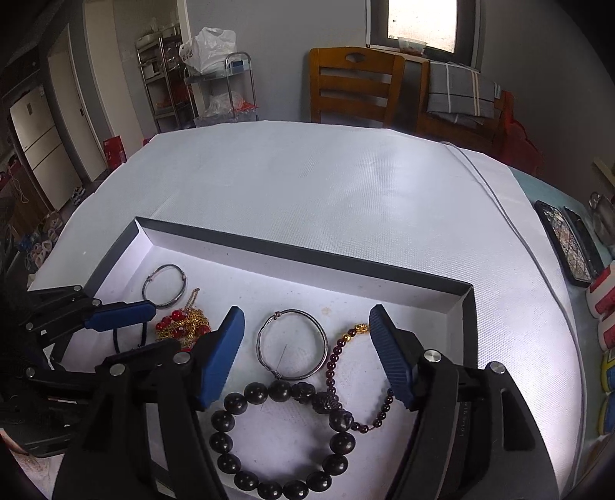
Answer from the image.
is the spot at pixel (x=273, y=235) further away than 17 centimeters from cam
yes
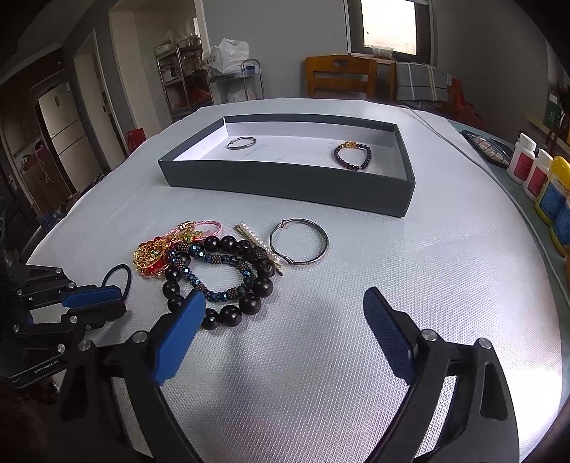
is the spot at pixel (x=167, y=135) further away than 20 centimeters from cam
yes
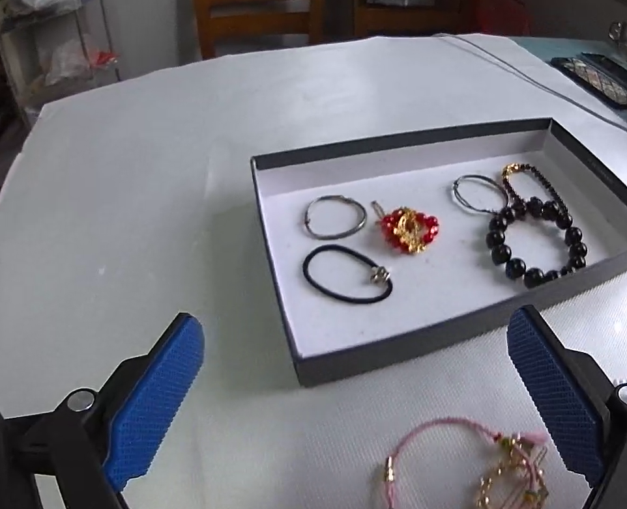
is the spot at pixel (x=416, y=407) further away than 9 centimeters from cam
yes
